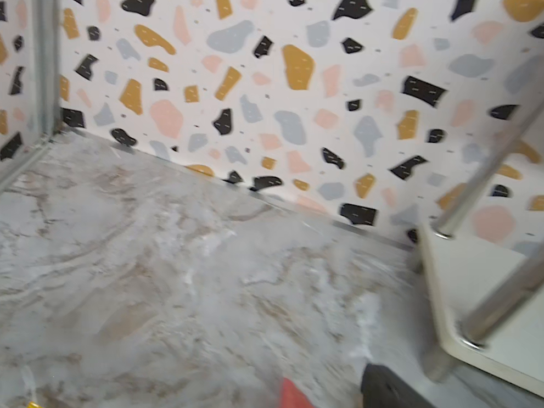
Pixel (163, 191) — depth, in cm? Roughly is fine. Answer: 52 centimeters.
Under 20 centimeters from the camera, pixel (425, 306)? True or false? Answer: False.
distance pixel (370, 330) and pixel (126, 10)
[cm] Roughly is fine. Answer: 49 centimeters.
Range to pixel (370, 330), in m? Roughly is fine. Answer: 0.47 meters.
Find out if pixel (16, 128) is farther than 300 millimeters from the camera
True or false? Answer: True.
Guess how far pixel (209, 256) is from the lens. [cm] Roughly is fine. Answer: 46 centimeters.
